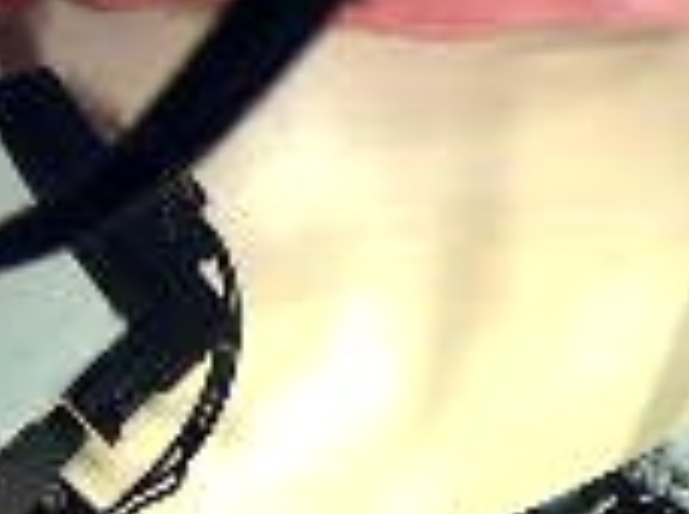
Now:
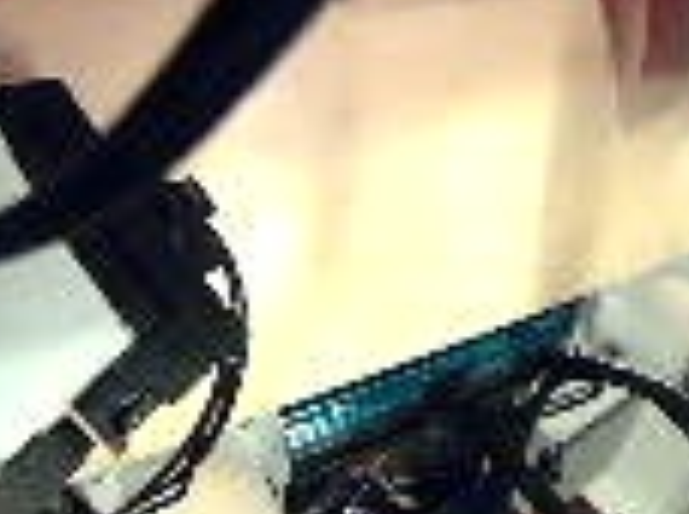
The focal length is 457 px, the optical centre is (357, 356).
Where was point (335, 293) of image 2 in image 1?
[445, 476]
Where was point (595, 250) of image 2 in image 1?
out of view
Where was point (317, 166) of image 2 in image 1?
[458, 356]
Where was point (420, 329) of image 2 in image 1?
[517, 497]
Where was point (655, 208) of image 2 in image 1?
out of view
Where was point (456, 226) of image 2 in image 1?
[576, 401]
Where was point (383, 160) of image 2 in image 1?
[526, 344]
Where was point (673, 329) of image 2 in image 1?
out of view
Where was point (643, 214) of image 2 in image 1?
out of view
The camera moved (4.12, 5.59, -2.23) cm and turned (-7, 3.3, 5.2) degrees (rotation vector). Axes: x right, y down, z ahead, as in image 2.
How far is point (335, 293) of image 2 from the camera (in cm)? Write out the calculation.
Match in image 1: (445, 476)
Lens distortion: small
Corrected for the turn = (445, 476) rotated by (7, -3.3, -5.2) degrees = (424, 410)
Shift in y = 410 - 293 = 117 px
Pixels from centre = 410 - 356 = 54 px
Depth = (focal length * move down - pixels from centre * move ahead) / shift = (457 * 5.59 - 54 * (-2.23)) / 117 = (2554.63 - (-120.42)) / 117 = 2675.05 / 117 = 22.9 cm
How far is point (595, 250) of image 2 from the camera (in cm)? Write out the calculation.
Match in image 1: out of view, so can't triangulate
Estimated depth: about 32.0 cm
